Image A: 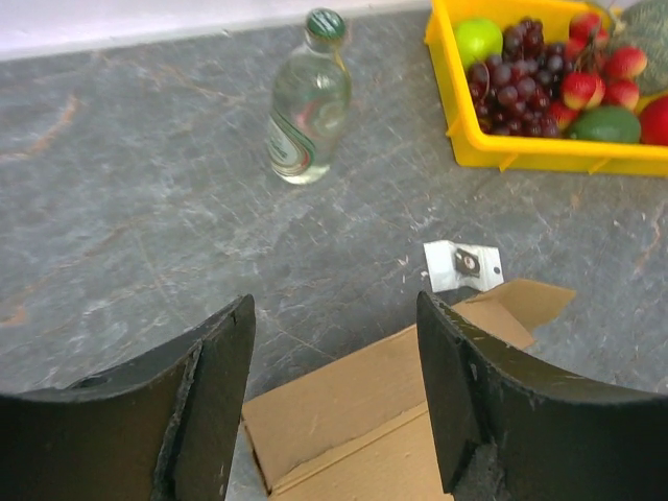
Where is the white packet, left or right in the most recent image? Right.
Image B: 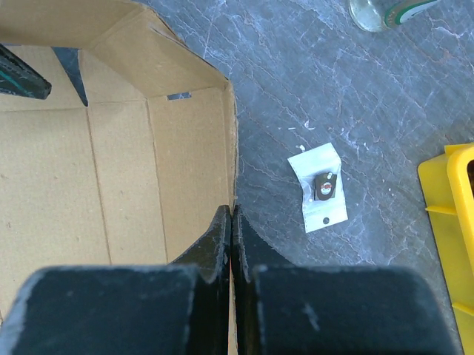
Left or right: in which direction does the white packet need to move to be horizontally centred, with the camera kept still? Left.
